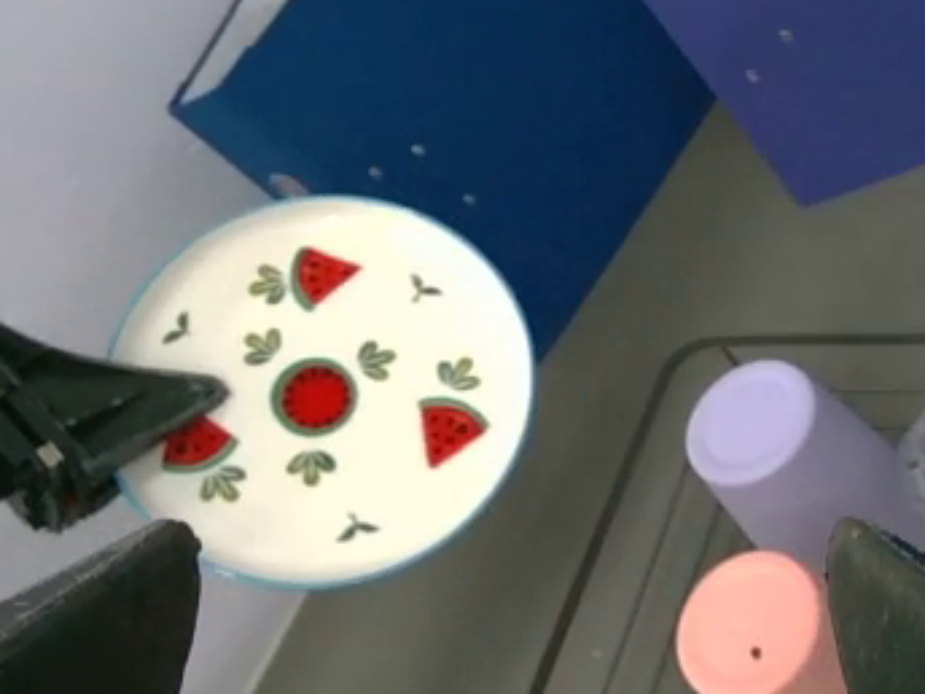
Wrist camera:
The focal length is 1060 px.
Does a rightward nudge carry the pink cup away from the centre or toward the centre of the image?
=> Away from the centre.
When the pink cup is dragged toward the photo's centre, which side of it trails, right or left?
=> Right.
